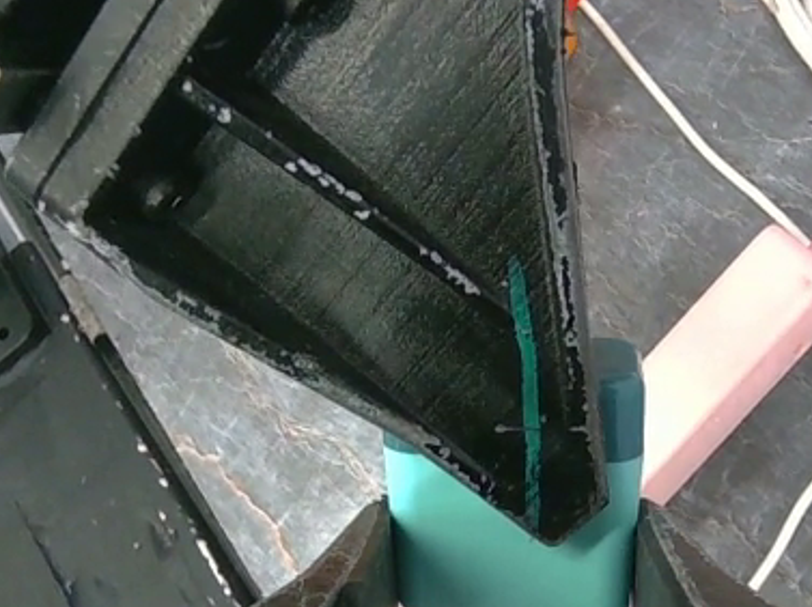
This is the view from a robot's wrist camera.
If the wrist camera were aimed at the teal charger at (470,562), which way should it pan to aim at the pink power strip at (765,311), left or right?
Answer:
Right
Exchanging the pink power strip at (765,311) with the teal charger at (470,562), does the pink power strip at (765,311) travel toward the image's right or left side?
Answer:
Left
